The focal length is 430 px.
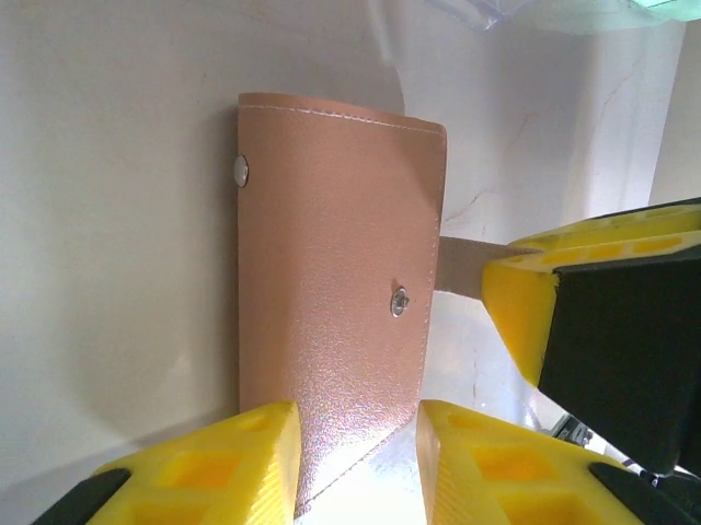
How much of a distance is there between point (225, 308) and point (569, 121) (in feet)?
0.80

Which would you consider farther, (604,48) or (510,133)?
(604,48)

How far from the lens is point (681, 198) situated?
0.55 metres

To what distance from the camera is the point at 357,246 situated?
0.348ft

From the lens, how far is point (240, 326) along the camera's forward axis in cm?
10.2

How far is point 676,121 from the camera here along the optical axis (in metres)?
0.54

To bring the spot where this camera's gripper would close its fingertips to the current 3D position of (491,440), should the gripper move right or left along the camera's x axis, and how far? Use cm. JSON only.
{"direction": "right", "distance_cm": 2.2}

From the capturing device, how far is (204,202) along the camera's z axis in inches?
3.79

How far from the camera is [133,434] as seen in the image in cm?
9.5

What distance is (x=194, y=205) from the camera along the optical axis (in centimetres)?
9.4

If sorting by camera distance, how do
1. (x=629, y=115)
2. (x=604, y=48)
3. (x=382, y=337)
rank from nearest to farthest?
(x=382, y=337) < (x=604, y=48) < (x=629, y=115)

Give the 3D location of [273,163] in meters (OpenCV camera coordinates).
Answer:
(-0.016, -0.020, 0.086)

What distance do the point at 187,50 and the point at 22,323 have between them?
6.0cm

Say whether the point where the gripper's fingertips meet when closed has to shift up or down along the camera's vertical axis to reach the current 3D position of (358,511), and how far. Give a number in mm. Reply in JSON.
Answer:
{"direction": "down", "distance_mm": 65}

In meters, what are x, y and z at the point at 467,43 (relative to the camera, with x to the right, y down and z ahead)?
(0.044, -0.083, 0.161)

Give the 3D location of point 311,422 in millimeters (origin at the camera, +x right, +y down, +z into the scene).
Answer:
(-10, 40, 108)

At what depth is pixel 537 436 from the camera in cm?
7.2

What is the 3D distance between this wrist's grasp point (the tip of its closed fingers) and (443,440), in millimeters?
26

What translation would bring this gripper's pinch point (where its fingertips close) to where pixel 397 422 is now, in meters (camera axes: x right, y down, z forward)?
(0.014, 0.018, 0.049)

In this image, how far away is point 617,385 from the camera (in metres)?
0.10

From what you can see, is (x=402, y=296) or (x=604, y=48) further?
(x=604, y=48)

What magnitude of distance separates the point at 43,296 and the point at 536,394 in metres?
0.33

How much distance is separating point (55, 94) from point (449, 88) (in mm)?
127

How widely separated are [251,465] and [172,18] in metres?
0.08

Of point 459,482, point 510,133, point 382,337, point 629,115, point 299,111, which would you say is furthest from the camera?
point 629,115

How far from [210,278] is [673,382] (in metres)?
0.11

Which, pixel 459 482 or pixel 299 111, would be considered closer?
pixel 459 482
